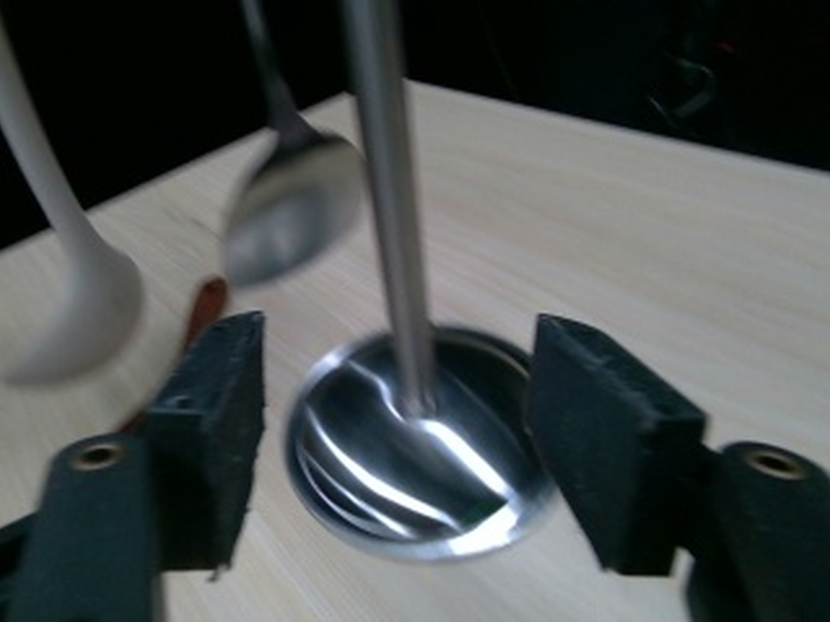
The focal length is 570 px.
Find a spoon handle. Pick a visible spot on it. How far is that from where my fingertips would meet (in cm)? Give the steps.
Where the fingertips would meet: at (386, 343), depth ≈ 11.2 cm
Spoon handle: at (372, 81), depth ≈ 17.6 cm
Ahead = object depth - fingertip depth = 17.6 - 11.2 = 6.4 cm
Right of the fingertips ≈ 0.1 cm
Down from the fingertips ≈ -7.8 cm
Total distance = √(ahead² + right² + down²) = √(6.4² + 0.1² + (-7.8)²) = 10.1 cm
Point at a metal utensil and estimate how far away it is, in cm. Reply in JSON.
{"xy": [299, 200], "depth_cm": 24.8}
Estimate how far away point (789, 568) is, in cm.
5.0
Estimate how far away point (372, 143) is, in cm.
19.2
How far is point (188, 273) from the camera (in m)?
0.435
